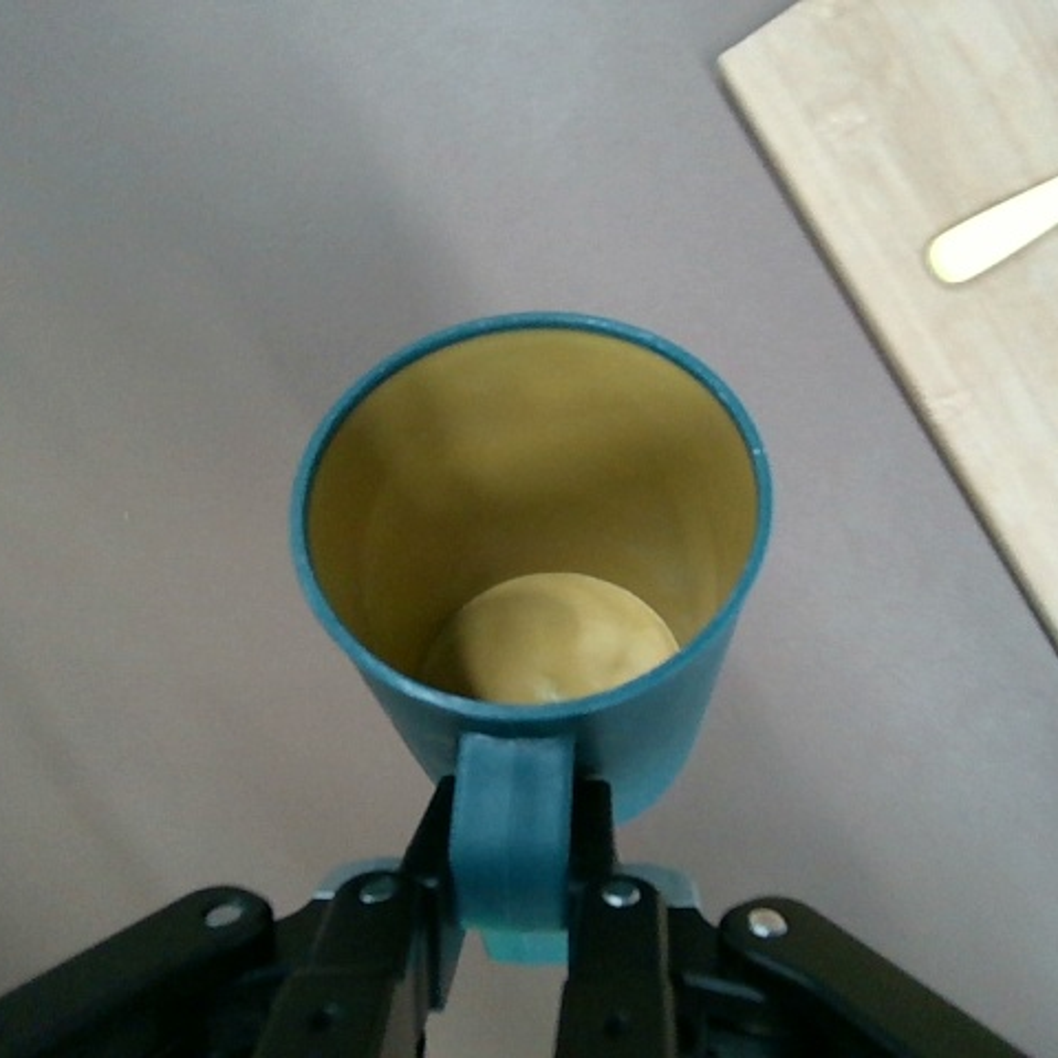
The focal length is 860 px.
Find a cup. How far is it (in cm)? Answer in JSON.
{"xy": [532, 505], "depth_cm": 20.7}
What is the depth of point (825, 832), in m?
0.43
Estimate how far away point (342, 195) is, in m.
0.41
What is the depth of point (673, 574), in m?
0.20
